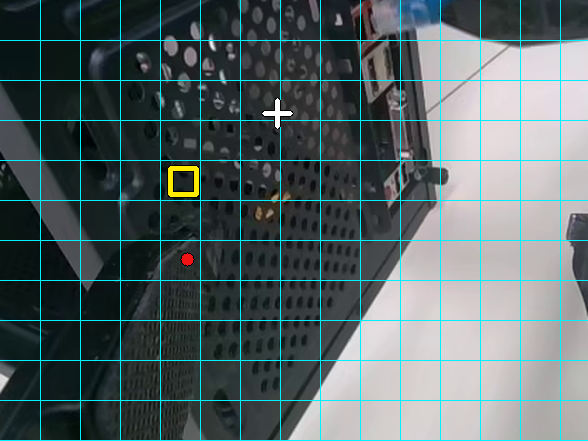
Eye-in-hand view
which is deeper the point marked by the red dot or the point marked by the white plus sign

The point marked by the white plus sign.

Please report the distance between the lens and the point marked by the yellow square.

Approximately 163 mm.

